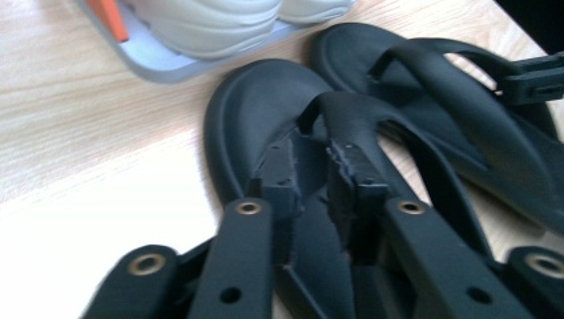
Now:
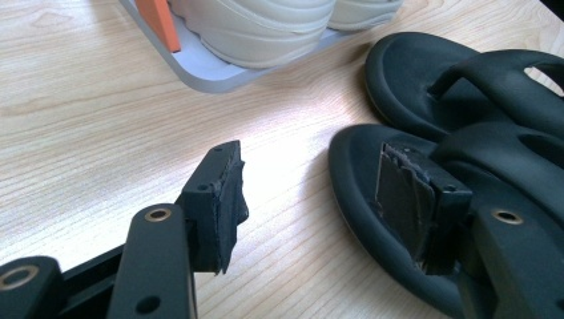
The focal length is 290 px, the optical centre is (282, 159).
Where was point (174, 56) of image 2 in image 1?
[122, 46]
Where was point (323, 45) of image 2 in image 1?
[277, 38]
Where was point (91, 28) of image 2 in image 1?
[32, 15]
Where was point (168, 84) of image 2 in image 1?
[116, 74]
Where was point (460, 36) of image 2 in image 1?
[415, 30]
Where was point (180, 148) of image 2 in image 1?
[128, 137]
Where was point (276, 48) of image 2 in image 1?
[223, 39]
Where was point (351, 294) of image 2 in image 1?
hidden
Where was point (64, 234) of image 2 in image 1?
[1, 224]
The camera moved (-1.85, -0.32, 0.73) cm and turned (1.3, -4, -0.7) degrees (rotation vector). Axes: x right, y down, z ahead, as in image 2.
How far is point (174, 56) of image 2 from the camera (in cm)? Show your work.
Match in image 1: (122, 46)
Lens distortion: small
With the camera's turn undone = (122, 46) rotated by (-1.3, 4, 0.7) degrees = (150, 56)
Parallax in x = 150 - 174 = -24 px
Pixels from centre = 150 - 282 = -132 px
Depth = (focal length · move right - pixels from centre · move ahead) / parallax = (290 · (-1.85) - (-132) · 0.73) / (-24) = (-536.5 - (-96.36)) / (-24) = -440.14 / (-24) = 18.3 cm
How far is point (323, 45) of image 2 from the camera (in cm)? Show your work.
Match in image 1: (277, 38)
Lens distortion: small
With the camera's turn undone = (277, 38) rotated by (-1.3, 4, 0.7) degrees = (299, 46)
Parallax in x = 299 - 323 = -24 px
Pixels from centre = 299 - 282 = 17 px
Depth = (focal length · move right - pixels from centre · move ahead) / parallax = (290 · (-1.85) - 17 · 0.73) / (-24) = (-536.5 - 12.41) / (-24) = -548.91 / (-24) = 22.9 cm
